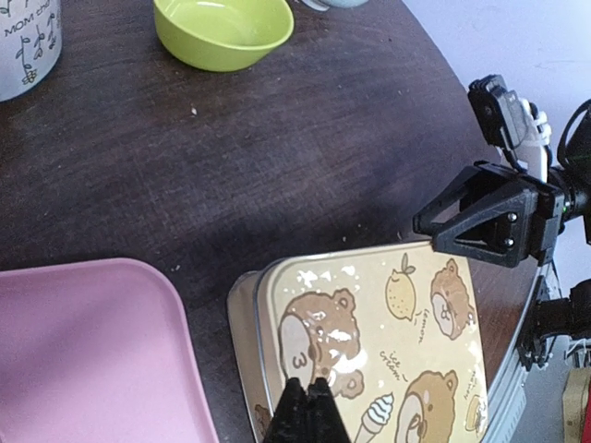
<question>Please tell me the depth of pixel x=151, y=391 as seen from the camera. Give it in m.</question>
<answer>It's about 0.15 m away.</answer>
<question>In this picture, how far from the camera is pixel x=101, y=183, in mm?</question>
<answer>I'd estimate 161 mm.</answer>
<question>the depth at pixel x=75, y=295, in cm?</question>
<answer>I'd say 14 cm.</answer>
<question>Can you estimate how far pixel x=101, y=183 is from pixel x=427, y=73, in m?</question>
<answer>0.47 m or so.</answer>
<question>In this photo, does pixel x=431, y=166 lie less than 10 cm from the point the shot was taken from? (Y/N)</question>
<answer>N.</answer>
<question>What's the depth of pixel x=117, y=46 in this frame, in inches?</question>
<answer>It's about 7 in away.</answer>
